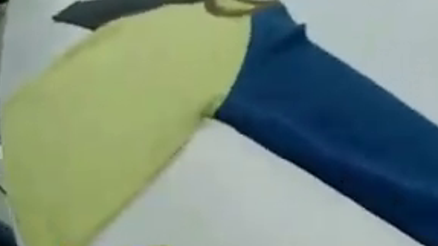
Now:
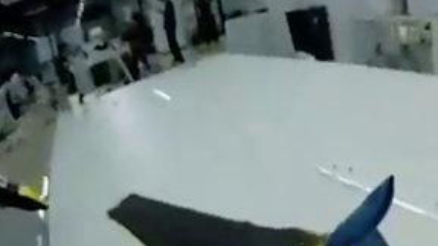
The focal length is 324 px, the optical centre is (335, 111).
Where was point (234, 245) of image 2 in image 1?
[149, 4]
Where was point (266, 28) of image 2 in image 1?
out of view
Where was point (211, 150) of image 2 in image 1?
out of view
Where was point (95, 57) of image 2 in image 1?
out of view
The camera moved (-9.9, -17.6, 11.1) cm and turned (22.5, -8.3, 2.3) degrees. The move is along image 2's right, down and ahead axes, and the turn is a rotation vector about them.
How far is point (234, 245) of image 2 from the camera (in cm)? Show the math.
Same point in image 1: (149, 4)
Lens distortion: too large to triangulate
Estimated depth ~ 45.4 cm
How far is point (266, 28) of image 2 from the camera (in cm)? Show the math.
Same point in image 1: out of view, so can't triangulate
Estimated depth ~ 227.6 cm
